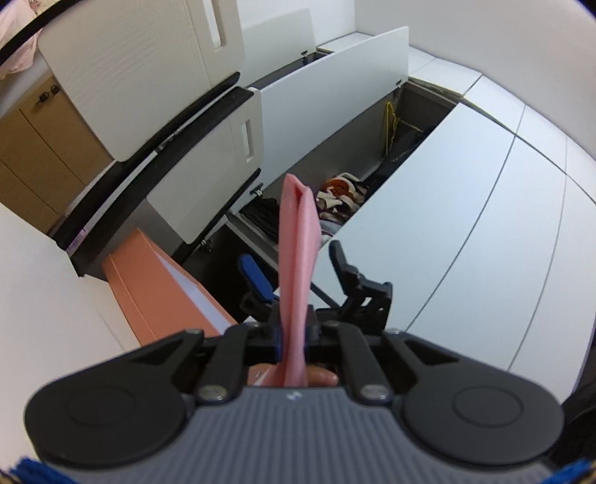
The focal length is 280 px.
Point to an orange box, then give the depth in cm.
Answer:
[149, 287], 44.7 cm

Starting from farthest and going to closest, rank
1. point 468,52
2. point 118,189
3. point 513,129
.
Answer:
point 468,52 → point 513,129 → point 118,189

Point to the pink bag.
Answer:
(298,261)

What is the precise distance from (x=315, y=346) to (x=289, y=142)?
992mm

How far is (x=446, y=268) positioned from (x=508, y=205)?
435 mm

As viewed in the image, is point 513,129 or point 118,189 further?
point 513,129

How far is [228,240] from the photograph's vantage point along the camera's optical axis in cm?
99.7

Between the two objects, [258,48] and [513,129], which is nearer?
[513,129]

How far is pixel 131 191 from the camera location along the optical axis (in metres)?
0.419

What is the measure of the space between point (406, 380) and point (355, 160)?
1492 mm

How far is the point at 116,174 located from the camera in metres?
0.404

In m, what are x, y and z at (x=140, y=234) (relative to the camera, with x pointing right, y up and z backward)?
(-0.334, 0.030, -0.523)

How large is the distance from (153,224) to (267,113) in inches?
20.03

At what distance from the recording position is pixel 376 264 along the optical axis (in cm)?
82.1

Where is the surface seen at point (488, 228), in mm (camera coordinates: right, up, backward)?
(694, 73, -813)

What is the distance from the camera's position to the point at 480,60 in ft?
3.949

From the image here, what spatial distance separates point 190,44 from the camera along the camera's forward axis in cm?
35.8

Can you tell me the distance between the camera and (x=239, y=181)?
29.83 inches

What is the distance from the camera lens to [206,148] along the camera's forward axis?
531 millimetres
